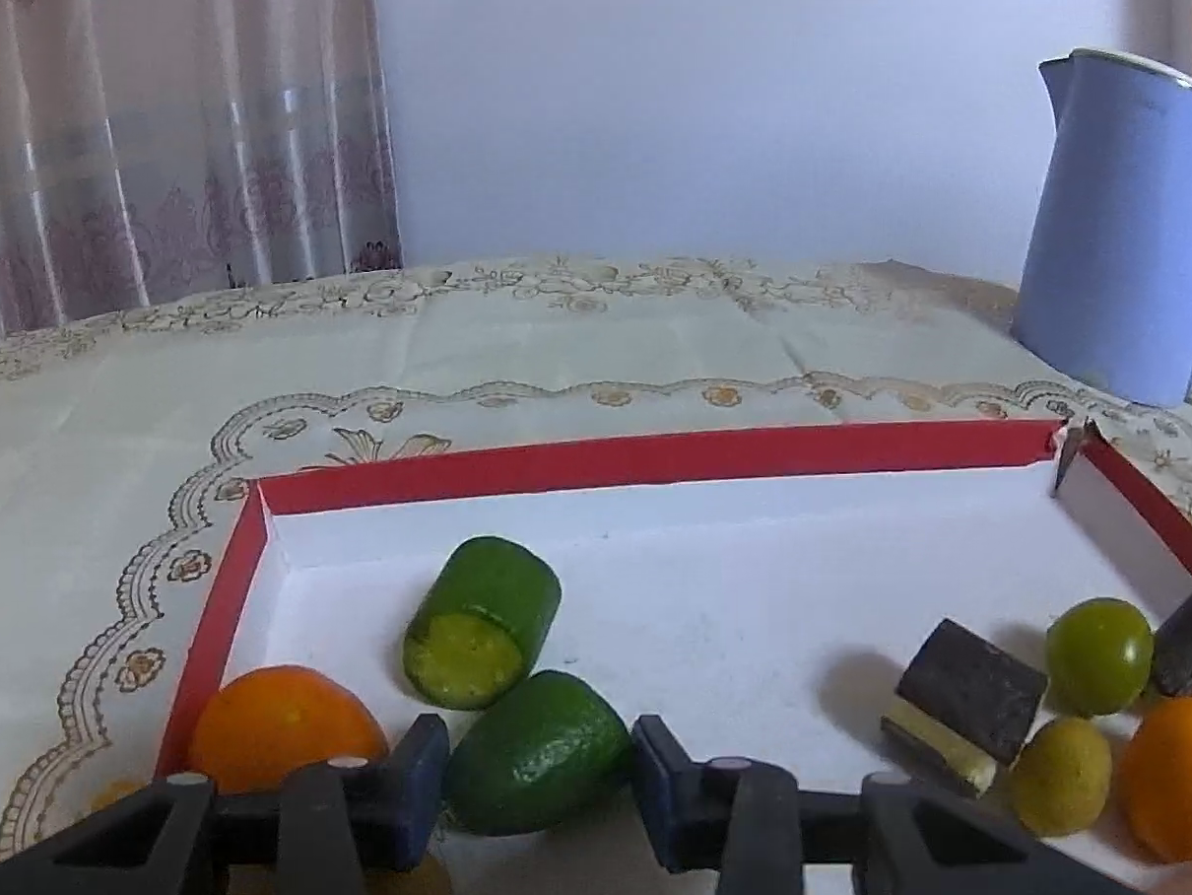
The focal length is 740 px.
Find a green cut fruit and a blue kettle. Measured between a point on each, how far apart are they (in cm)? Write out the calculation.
Green cut fruit: pixel (549, 752), depth ≈ 13.9 cm
Blue kettle: pixel (1123, 307), depth ≈ 34.2 cm
Gap in the image plane ≈ 41.7 cm
Depth gap = 34.2 - 13.9 = 20.3 cm
Straight-line distance = sqrt(gap in the image plane^2 + depth gap^2) = sqrt(41.7^2 + 20.3^2) = 46.4 cm
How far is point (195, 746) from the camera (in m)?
0.134
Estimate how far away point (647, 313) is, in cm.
42.6
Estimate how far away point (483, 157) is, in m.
1.046
